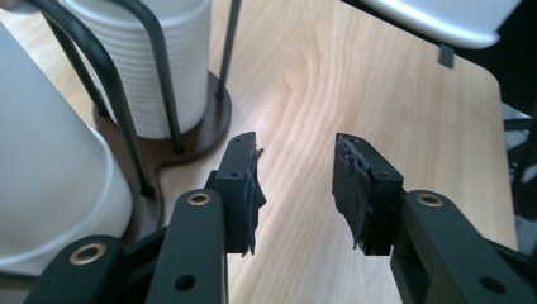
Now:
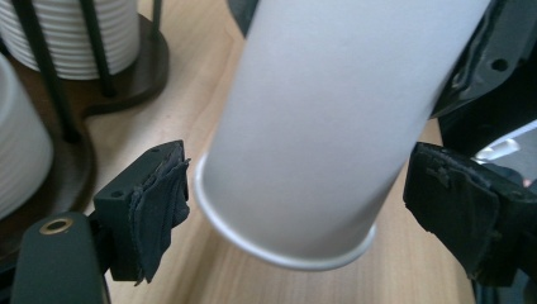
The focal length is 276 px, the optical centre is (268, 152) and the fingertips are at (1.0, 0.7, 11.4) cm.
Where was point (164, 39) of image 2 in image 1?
[228, 94]
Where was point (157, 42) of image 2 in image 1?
[222, 99]
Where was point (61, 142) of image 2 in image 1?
[139, 196]
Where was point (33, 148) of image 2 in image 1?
[120, 201]
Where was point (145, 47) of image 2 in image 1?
[210, 104]
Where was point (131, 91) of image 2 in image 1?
[196, 147]
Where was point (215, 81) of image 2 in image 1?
[271, 134]
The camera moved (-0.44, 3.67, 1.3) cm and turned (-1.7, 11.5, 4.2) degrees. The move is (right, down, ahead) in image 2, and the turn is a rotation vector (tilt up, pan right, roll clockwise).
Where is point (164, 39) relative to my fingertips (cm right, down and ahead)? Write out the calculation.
Same point in image 1: (228, 94)
Lens distortion: small
Corrected for the turn = (228, 94) rotated by (1.7, -11.5, -4.2) degrees = (164, 87)
Disparity in y = 87 − 39 = 48 px
Pixels from centre = 87 − 152 = -65 px
Depth = (focal length × move down − pixels from centre × move ahead) / disparity = (276 × 3.67 − (-65) × 1.3) / 48 = (1012.92 − (-84.5)) / 48 = 1097.42 / 48 = 22.9 cm
Right of the camera = (x − centre x) × depth / focal length = (164 − 268) × 22.9 / 276 = -8.6 cm
Down from the camera = (y − centre y) × depth / focal length = (39 − 152) × 22.9 / 276 = -9.4 cm
Offset = (right, down, depth) − fingertips = (-8.6, -9.4, 22.9) − (1.0, 0.7, 11.4) = (-9.6, -10.1, 11.5) cm
Between the fingers? no
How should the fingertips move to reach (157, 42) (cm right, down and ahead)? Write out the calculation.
Same point in image 1: (222, 99)
Lens distortion: small
Corrected for the turn = (222, 99) rotated by (1.7, -11.5, -4.2) degrees = (157, 93)
Disparity in y = 93 − 42 = 51 px
Pixels from centre = 93 − 152 = -59 px
Depth = (focal length × move down − pixels from centre × move ahead) / disparity = (276 × 3.67 − (-59) × 1.3) / 51 = (1012.92 − (-76.7)) / 51 = 1089.62 / 51 = 21.4 cm
Right of the camera = (x − centre x) × depth / focal length = (157 − 268) × 21.4 / 276 = -8.6 cm
Down from the camera = (y − centre y) × depth / focal length = (42 − 152) × 21.4 / 276 = -8.5 cm
Offset = (right, down, depth) − fingertips = (-8.6, -8.5, 21.4) − (1.0, 0.7, 11.4) = (-9.6, -9.2, 10.0) cm
Between the fingers? no
